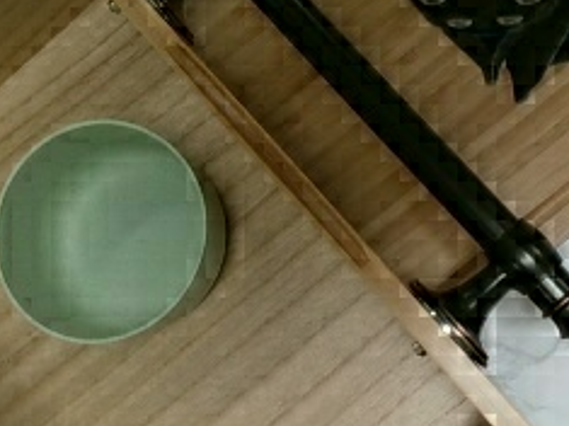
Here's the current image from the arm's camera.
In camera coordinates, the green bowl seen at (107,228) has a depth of 17.3 in.
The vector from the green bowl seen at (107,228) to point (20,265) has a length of 2.0 in.
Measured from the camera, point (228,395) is 16.6 in away.
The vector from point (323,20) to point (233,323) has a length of 6.8 in.
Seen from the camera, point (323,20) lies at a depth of 14.9 in.
